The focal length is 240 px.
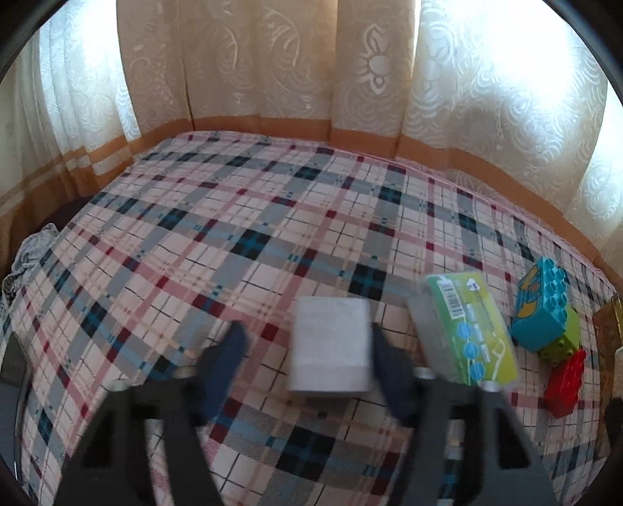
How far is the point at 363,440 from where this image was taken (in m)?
0.089

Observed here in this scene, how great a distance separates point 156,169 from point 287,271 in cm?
23.9

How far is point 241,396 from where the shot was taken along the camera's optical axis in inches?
4.03

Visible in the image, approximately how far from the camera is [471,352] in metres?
0.088

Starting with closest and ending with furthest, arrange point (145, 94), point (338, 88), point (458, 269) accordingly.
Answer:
point (458, 269) → point (338, 88) → point (145, 94)

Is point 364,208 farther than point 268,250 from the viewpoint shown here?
Yes

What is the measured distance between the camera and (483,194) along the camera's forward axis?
237 millimetres

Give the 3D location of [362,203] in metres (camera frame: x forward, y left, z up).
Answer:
(0.199, -0.050, 0.055)

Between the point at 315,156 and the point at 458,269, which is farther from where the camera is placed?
the point at 315,156

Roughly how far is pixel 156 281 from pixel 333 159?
0.215m

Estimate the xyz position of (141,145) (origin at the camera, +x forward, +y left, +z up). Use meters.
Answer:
(0.320, 0.299, 0.222)

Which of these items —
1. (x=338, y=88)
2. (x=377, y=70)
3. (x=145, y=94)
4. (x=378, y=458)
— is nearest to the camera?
(x=378, y=458)

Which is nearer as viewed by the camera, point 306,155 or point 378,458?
point 378,458

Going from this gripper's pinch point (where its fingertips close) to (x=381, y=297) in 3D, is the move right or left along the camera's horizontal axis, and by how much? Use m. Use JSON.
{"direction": "right", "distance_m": 0.047}

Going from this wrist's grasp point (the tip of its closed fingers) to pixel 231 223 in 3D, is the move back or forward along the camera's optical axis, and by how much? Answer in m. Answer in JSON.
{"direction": "forward", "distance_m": 0.047}

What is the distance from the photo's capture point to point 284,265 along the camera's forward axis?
15.3 centimetres

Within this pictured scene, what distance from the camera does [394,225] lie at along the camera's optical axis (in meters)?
0.182

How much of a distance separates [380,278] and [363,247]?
0.027 meters

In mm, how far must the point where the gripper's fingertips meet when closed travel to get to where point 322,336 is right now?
28

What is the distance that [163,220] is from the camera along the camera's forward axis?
0.593 feet

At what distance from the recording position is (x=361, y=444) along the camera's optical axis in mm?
88

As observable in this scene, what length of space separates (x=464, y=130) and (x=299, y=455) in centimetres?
34.2

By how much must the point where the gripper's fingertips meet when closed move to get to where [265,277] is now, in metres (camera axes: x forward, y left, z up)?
(0.017, 0.024, 0.028)

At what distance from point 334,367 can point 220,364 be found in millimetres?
48

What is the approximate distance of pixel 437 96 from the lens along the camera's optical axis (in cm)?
17.1

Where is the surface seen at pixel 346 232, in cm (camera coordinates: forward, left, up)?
(17.5, -3.1, 2.6)

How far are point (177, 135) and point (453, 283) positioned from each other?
0.409 meters
